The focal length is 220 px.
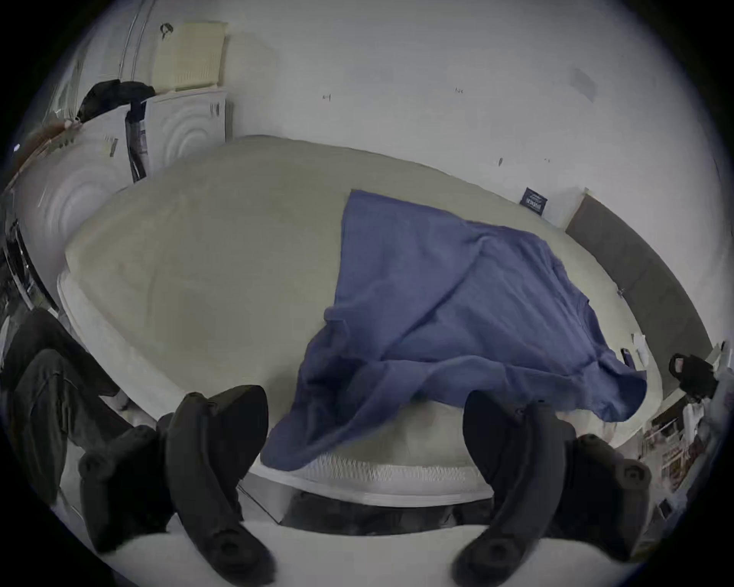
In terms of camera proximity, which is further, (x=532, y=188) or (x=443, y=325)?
(x=532, y=188)

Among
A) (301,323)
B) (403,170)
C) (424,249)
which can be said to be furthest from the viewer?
(403,170)

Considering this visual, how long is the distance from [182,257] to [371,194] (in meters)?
0.38

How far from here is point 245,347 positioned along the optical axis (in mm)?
177

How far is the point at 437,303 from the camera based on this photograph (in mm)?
249

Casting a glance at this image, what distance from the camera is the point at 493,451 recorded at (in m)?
0.06

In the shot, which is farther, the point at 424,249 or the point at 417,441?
the point at 424,249

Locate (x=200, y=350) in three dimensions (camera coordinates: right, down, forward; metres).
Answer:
(-0.159, 0.053, 0.162)

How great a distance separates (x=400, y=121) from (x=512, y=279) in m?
1.00

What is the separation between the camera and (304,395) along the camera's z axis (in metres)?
0.16

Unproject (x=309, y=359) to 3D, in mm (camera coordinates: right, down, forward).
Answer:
(-51, 57, 179)

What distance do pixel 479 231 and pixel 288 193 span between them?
1.334ft

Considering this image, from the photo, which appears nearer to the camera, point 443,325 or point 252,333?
point 252,333

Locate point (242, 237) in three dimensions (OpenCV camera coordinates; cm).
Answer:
(-18.5, -8.4, 28.0)

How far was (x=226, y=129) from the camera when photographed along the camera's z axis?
0.93m

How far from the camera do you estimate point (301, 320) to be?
0.690 ft

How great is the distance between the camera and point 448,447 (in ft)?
0.51

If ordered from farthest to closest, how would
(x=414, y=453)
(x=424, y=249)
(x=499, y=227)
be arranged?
(x=499, y=227) → (x=424, y=249) → (x=414, y=453)

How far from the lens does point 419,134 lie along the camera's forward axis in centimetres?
89.1

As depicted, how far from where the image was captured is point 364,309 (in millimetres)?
226

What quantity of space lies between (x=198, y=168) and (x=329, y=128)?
750mm

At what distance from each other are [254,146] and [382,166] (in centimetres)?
55.8
